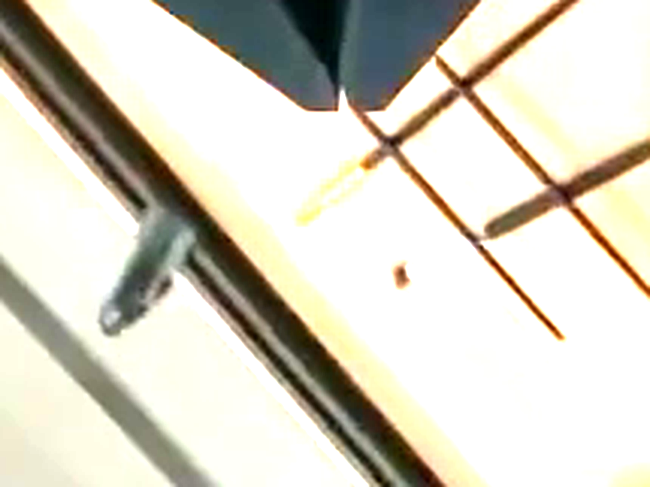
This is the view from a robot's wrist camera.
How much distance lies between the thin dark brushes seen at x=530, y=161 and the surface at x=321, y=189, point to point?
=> About 9.3 centimetres
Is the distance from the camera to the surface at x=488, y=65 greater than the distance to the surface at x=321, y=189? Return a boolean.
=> False
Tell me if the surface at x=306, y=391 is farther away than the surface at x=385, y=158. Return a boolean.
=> True
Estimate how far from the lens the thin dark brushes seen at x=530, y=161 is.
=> About 37.3 centimetres
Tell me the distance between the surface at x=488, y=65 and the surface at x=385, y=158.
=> About 6.1 centimetres
